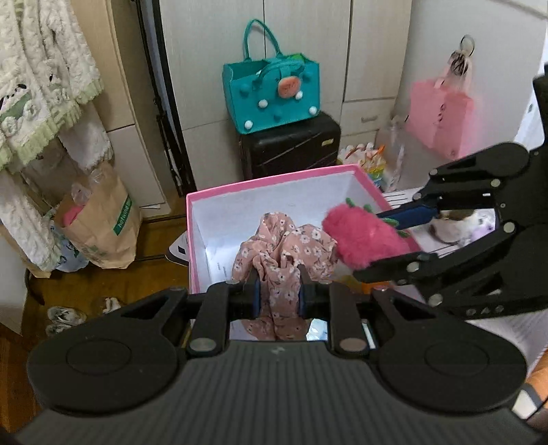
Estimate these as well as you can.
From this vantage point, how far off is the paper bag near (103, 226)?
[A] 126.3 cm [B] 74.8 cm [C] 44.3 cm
B
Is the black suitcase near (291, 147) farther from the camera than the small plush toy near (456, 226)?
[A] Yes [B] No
A
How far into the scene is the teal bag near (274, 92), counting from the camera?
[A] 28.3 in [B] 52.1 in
A
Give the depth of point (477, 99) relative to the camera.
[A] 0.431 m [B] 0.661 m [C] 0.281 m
B
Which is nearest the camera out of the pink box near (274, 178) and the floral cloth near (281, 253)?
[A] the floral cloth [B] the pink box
A
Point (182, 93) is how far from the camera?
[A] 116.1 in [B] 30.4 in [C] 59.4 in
B
